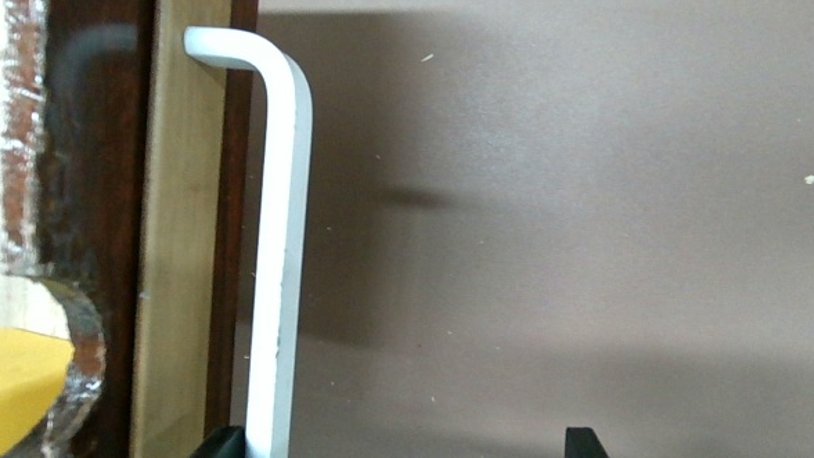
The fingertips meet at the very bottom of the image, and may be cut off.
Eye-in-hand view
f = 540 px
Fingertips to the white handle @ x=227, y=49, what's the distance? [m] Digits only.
0.123

